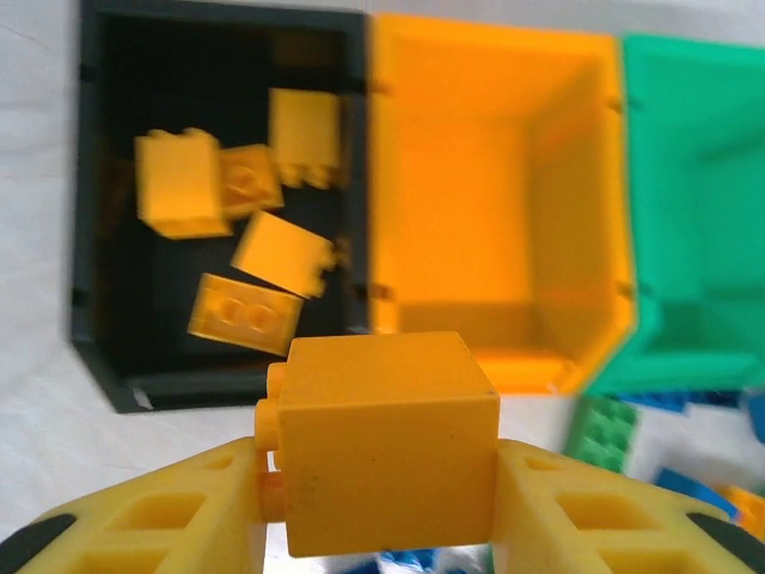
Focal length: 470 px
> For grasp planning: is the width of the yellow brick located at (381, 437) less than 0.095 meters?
yes
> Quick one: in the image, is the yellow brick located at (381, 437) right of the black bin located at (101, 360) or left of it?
right
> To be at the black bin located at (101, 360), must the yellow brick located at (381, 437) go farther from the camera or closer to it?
farther
